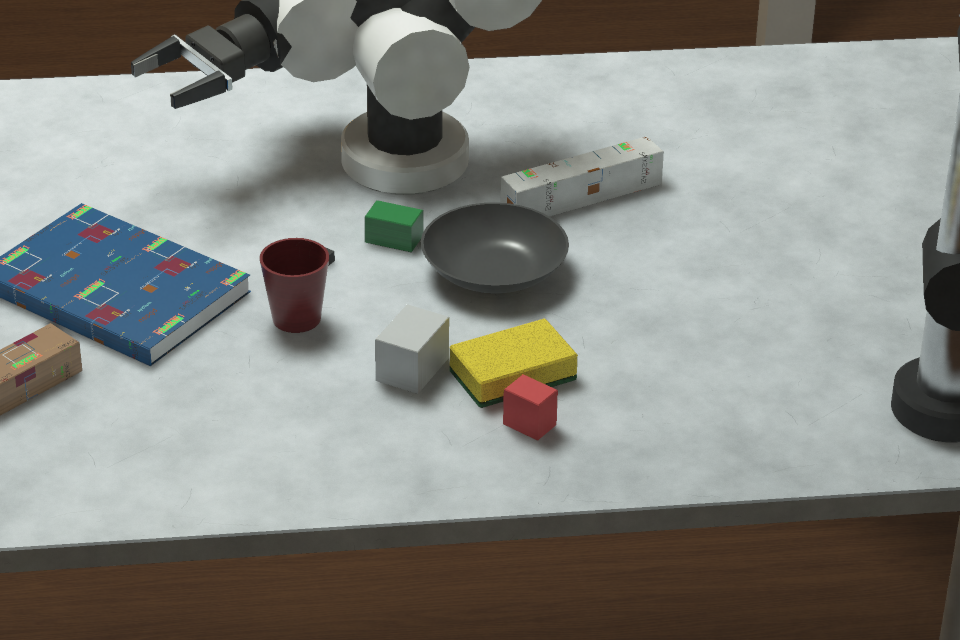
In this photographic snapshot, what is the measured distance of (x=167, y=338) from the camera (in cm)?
247.6

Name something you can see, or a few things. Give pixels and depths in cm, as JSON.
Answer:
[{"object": "cup", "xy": [295, 282], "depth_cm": 246.6}, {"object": "sponge", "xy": [512, 360], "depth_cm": 242.7}]

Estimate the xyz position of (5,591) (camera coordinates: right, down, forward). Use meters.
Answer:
(-0.673, 0.385, 3.502)

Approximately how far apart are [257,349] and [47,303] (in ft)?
0.730

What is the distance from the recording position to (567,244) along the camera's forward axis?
2587 millimetres

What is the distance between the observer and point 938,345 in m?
2.346

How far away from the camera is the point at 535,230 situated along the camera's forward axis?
2635mm

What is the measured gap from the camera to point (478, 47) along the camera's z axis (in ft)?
15.704

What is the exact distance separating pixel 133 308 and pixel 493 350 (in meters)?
0.374

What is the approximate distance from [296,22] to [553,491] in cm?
64.4

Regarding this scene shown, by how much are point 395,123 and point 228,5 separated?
2.281 m

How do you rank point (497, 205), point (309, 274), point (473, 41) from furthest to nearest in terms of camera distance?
point (473, 41), point (497, 205), point (309, 274)

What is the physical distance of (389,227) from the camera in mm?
2625

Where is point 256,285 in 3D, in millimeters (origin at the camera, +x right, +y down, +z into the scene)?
(-234, -36, 2581)

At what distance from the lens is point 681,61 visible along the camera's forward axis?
297.5 centimetres

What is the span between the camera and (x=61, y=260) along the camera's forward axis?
8.451 feet

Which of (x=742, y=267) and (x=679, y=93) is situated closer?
(x=742, y=267)

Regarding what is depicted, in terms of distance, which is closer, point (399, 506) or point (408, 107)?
point (399, 506)
